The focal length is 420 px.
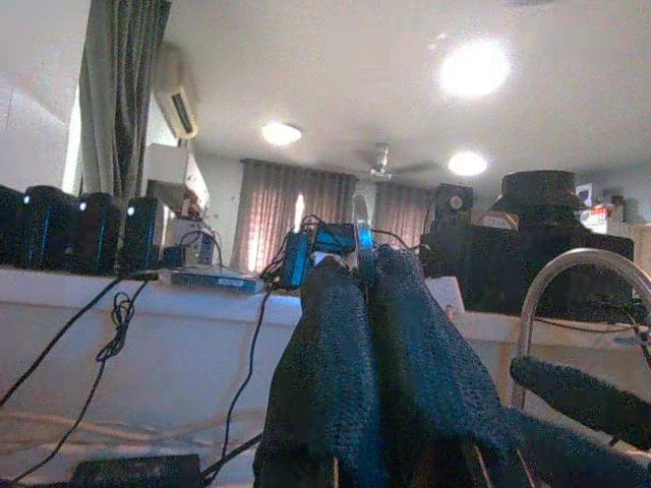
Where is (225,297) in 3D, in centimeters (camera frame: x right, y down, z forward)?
(-12.5, 5.9, 49.6)

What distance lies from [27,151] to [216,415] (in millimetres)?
753

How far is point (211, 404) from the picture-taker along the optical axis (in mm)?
491

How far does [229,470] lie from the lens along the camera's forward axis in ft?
1.610

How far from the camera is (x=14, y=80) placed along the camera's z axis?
2.630 feet

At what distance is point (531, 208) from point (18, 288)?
0.797m

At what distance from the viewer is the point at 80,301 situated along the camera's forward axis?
46.2cm

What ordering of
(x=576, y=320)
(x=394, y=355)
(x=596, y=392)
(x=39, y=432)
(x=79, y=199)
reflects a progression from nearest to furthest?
1. (x=394, y=355)
2. (x=596, y=392)
3. (x=39, y=432)
4. (x=79, y=199)
5. (x=576, y=320)

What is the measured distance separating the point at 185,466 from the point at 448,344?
50.0 cm

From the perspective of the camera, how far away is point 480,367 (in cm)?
6.3

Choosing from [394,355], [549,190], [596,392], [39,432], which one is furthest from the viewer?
[549,190]

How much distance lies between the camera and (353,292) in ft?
0.258

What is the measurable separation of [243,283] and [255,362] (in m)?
0.107

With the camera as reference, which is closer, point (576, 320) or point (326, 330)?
point (326, 330)

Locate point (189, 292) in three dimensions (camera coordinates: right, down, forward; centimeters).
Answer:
(-16.6, 5.2, 48.8)

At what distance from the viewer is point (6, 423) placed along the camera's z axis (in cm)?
44.5

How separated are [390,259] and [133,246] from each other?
0.517 m

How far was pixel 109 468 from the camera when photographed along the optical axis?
44.9 cm

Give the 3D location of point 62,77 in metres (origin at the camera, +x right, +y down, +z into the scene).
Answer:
(-0.636, -0.411, 0.967)

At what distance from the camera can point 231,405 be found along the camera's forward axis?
48.8 centimetres

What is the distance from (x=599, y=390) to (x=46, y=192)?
61.7cm

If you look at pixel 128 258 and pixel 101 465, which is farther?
pixel 128 258

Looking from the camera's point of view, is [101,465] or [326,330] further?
[101,465]
